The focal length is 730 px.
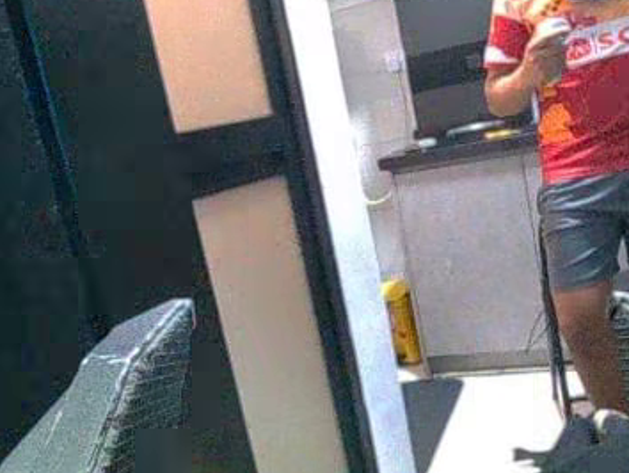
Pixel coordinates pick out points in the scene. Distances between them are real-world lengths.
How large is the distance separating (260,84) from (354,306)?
0.397 meters

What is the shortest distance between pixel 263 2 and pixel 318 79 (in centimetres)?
16.7

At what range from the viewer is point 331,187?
1181 millimetres

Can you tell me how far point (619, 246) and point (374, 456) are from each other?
0.736 meters

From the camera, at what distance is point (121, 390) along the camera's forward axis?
0.084 metres

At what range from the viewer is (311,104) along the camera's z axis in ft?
3.784

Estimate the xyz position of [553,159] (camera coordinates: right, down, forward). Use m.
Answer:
(0.521, -0.170, 1.571)

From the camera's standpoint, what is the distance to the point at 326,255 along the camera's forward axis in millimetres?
1140

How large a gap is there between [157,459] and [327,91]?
3.797 ft

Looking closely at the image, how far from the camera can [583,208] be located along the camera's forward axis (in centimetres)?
150.3

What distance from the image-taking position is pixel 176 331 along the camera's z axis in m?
0.100

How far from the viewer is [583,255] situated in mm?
1500

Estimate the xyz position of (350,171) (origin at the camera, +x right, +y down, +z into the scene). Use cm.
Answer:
(6.4, -11.6, 127.8)

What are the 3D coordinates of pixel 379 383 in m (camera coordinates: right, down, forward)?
(0.115, 0.261, 1.295)

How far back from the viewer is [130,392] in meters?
0.085

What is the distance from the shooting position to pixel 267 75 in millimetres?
1083
